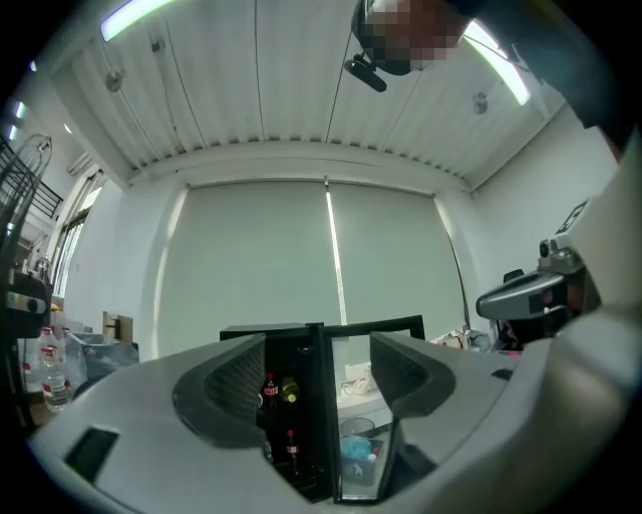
What's the distance from my viewpoint to the yellowish bottle at (290, 390), in metres? Leave out the unit.
=> 0.60
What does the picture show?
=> A fisheye view from a robot gripper facing a small open black cabinet with bottles inside, in a white room with large pale blinds.
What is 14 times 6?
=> 84
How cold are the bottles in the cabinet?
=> Can't tell from a photo.
is the soda bottle at (270, 388) closer than 0.2 meters to the camera
Reply YES or NO.
=> NO
Please tell me the depth of point (187, 200) as seen from the camera. (in metres) Leave out the unit.
=> 1.52
In this picture, how far from the camera is point (413, 239), in metres? Leave out the unit.
=> 1.74
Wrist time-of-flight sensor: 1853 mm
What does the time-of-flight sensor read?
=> 1853 mm
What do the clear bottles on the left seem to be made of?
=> They seem to be made of clear plastic.
